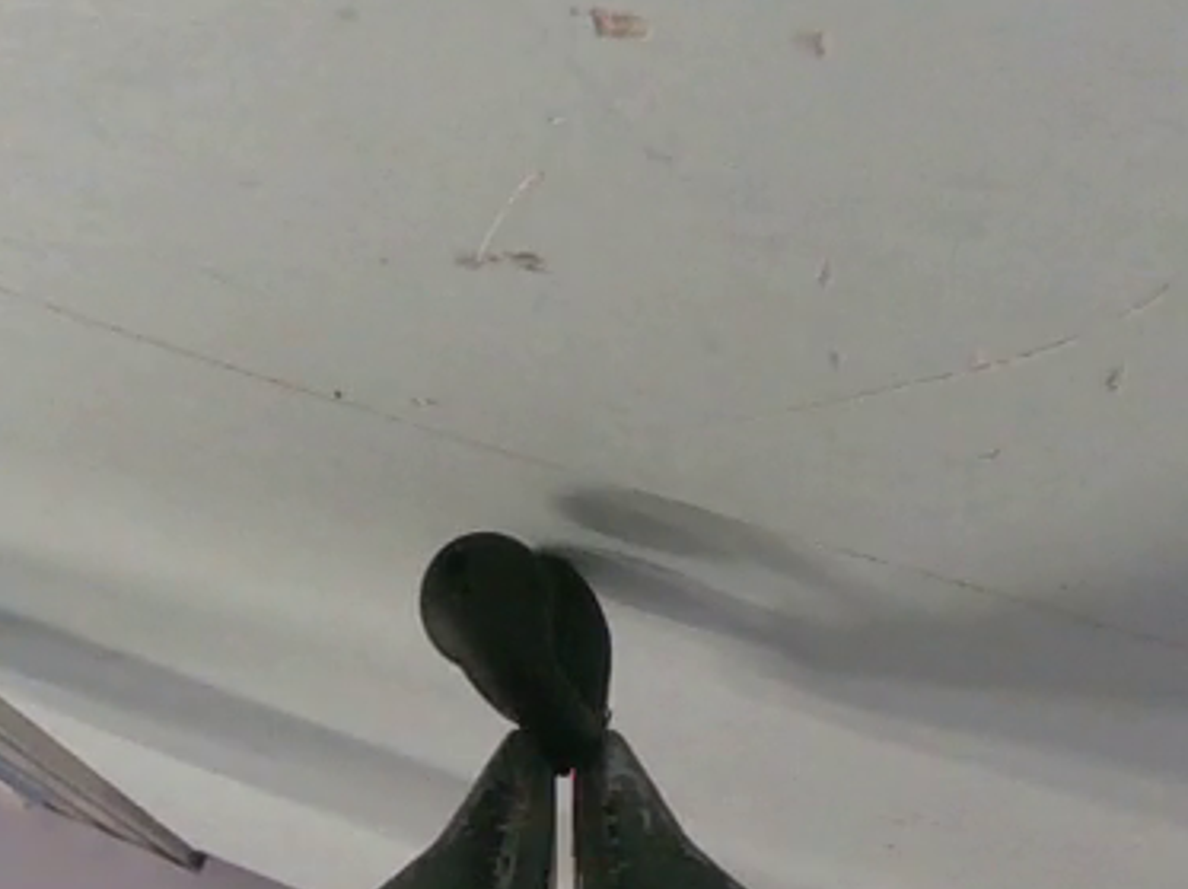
[request] How wide does the hand have to open to take the black earbud? Roughly is fine.
[reply] 1 inch
[request] Seen from the camera, which is farther off, the pale counter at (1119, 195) or the black earbud?
a) the black earbud
b) the pale counter
[reply] a
